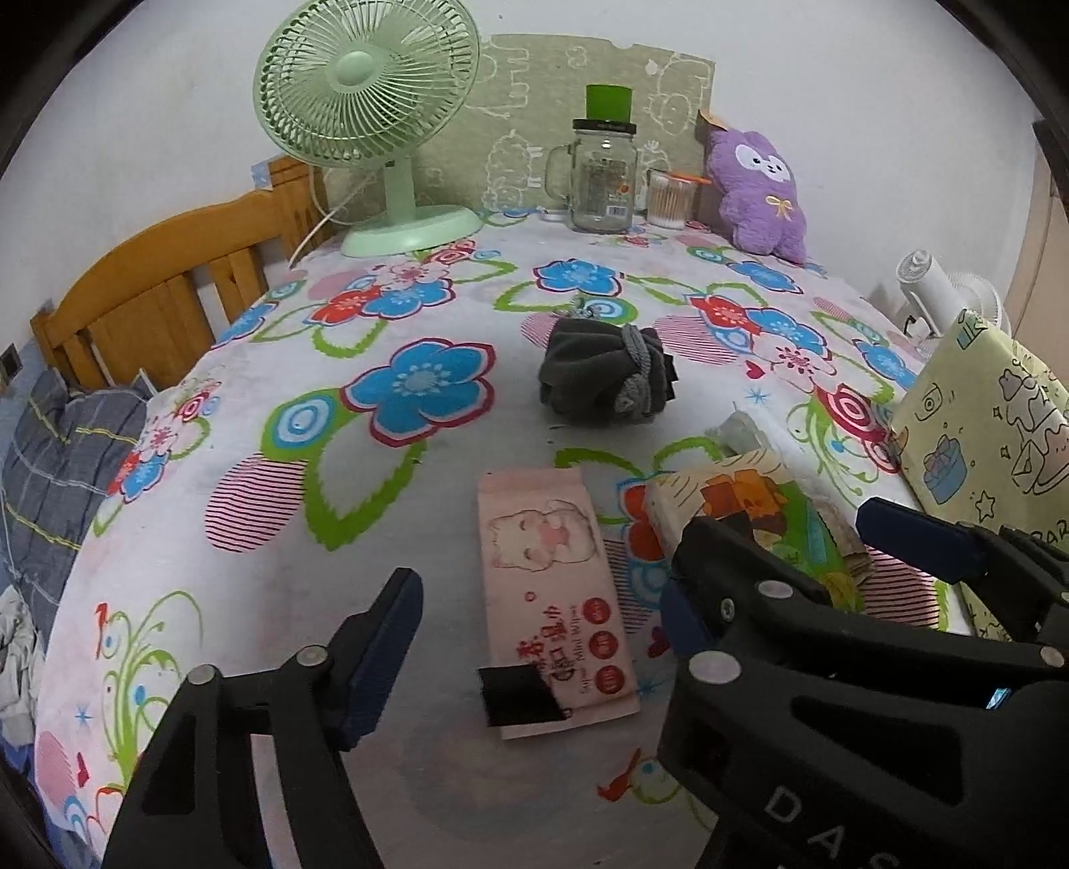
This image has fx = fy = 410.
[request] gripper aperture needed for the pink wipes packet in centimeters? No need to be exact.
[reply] 4
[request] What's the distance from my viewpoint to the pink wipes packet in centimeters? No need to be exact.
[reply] 12
